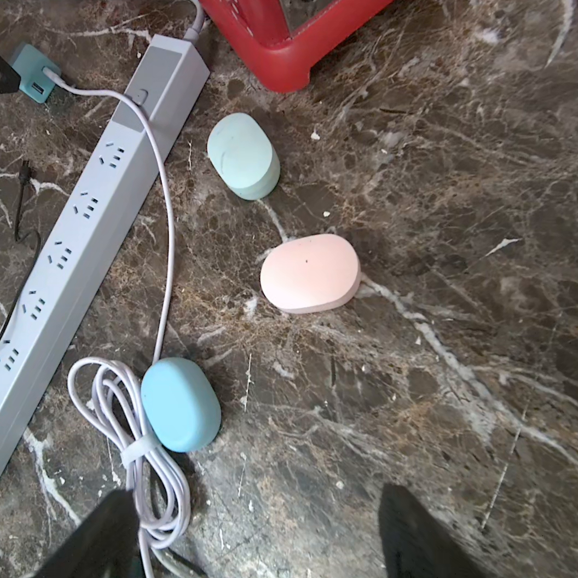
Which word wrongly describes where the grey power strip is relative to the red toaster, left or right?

right

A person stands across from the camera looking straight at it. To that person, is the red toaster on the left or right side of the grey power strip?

left

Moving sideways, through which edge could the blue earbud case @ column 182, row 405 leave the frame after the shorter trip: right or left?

left

